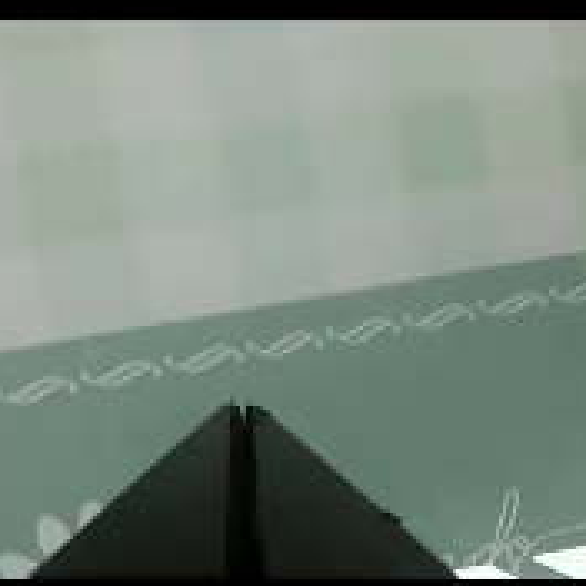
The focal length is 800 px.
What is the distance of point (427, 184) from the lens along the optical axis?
1.165 ft

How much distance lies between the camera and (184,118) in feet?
1.080

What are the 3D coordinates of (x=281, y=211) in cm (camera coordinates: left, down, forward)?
(0.5, -3.5, 34.0)

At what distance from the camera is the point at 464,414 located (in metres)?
0.364

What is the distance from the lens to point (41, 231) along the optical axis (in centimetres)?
31.7

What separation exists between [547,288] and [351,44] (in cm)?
14.0

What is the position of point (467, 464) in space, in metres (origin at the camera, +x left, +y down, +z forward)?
(-0.079, 0.078, 0.366)

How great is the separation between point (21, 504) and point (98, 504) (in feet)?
0.102

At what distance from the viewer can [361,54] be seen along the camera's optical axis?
1.138ft

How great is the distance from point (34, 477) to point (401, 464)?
158 mm

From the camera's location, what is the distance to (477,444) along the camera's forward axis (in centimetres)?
36.6

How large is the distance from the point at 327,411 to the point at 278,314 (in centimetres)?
4.8

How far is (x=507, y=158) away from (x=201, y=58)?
0.467 feet

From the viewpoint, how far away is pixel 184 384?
1.097ft

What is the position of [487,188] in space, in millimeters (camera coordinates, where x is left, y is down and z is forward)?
(-87, -47, 362)

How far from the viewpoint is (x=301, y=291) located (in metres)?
0.344

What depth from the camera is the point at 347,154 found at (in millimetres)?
346

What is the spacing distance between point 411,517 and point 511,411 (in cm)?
6.7
